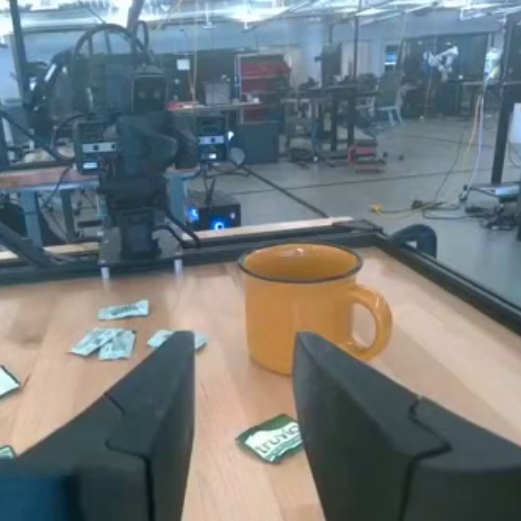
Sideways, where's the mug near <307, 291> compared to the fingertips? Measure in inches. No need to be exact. right 3
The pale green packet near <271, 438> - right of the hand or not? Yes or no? yes
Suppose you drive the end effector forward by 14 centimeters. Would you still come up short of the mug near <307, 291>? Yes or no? yes
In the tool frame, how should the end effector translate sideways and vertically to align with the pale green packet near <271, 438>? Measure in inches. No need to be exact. right 2; down 7
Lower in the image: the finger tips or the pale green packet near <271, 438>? the pale green packet near <271, 438>
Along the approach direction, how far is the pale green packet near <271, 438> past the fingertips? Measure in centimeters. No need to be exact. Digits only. 21
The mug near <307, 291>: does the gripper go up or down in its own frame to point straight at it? down
